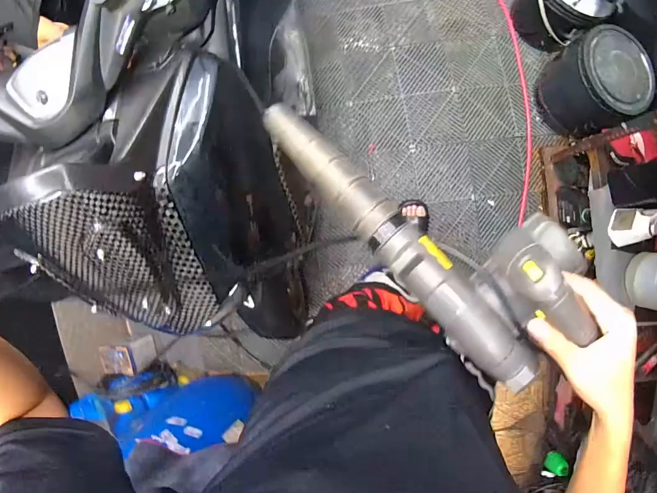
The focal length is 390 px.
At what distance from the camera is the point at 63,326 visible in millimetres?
1283

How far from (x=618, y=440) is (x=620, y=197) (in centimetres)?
82.5

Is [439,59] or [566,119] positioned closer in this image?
[566,119]

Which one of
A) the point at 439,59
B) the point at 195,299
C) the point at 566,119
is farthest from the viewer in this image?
the point at 439,59

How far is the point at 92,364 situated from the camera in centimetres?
138.6

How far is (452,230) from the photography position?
4.331 ft

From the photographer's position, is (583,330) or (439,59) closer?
(583,330)

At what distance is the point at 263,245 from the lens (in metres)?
0.66

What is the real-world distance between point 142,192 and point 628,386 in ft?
1.80

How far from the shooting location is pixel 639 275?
76.7 cm

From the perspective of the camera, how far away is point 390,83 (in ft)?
4.26

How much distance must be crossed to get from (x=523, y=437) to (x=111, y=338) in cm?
185.6

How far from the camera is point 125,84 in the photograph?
0.45 m

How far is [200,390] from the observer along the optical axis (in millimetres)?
1416

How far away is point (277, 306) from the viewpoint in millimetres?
1005

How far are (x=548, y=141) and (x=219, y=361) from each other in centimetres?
158.7

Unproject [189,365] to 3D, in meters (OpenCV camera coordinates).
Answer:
(-0.620, 0.537, 1.586)

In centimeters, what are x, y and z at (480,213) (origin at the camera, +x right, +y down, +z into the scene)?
(53.6, -11.8, 127.6)

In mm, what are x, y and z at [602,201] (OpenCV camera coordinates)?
(725, -120, 817)

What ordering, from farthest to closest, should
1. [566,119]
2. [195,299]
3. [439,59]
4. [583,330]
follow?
[439,59] → [566,119] → [195,299] → [583,330]

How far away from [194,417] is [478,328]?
3.849 feet

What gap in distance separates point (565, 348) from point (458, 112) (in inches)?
45.91
